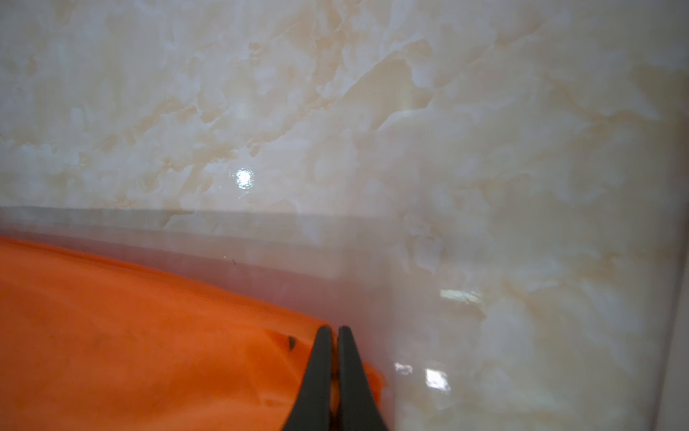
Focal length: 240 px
1. I'd like to know the distance between the spot at pixel (538, 94) and the spot at pixel (231, 141). Use cm. Round it. Spell it out.
Sixteen centimetres.
2. I'd like to know the distance between the spot at pixel (580, 373) and the spot at pixel (82, 361). Use cm. Round it. Spell it out.
Thirty centimetres.
3. I'd like to know the distance between the spot at pixel (553, 328) and the spot at pixel (70, 142). Use cm. Round it. Spell it out.
Thirty-two centimetres.
4. Need to know the nearer one: the spot at pixel (538, 94) or the spot at pixel (70, 142).
The spot at pixel (538, 94).
5. Quick sanity check: the spot at pixel (82, 361) more than 8 centimetres out from the camera?
Yes.
6. The spot at pixel (231, 141) is less than 10 centimetres from camera, true?
No.
7. What's the distance from my viewpoint to the spot at pixel (553, 328), in cm? Round it. Spell it out.
Eleven centimetres.
8. Tell me the distance between the camera and the spot at pixel (312, 98). Use cm. Round it. Spell it out.
Thirteen centimetres.
